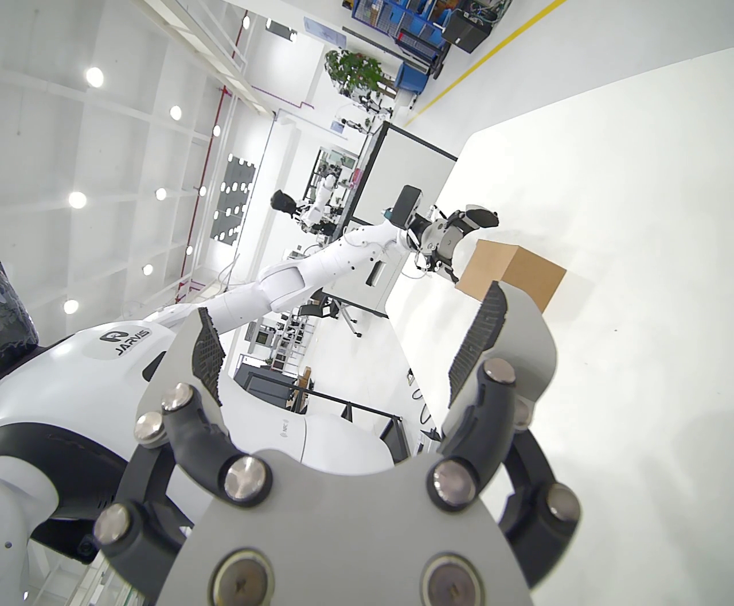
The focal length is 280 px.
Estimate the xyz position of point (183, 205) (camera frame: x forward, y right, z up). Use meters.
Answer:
(5.588, -3.506, 1.770)

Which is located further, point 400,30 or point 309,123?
point 309,123

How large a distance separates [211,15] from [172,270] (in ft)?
15.241

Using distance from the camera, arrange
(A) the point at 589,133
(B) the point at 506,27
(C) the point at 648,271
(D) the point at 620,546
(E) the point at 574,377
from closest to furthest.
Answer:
(D) the point at 620,546
(C) the point at 648,271
(E) the point at 574,377
(A) the point at 589,133
(B) the point at 506,27

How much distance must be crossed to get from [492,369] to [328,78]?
6982 mm

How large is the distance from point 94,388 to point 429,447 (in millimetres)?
1534

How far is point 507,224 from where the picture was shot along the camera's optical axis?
1.601 feet

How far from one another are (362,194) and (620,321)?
3.112 ft

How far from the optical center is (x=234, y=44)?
15.436ft

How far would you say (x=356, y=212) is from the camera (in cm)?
110.5

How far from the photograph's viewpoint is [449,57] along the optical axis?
3786 mm

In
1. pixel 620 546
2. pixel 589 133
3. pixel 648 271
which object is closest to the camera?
pixel 620 546

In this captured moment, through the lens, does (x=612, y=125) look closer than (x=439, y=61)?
Yes

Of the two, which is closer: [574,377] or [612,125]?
[574,377]

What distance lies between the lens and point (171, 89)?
4071 mm

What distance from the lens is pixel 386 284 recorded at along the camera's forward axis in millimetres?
1235

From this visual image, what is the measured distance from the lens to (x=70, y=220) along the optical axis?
340.8 cm

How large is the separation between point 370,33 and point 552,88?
3438mm

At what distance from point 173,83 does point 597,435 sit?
589.8 cm

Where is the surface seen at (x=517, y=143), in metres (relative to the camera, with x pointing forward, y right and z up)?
(0.544, 0.337, 0.307)

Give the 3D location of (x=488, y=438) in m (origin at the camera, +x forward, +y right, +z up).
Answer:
(0.065, 0.032, -0.035)

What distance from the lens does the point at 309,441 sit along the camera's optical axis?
473mm

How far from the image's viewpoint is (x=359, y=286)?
4.069ft
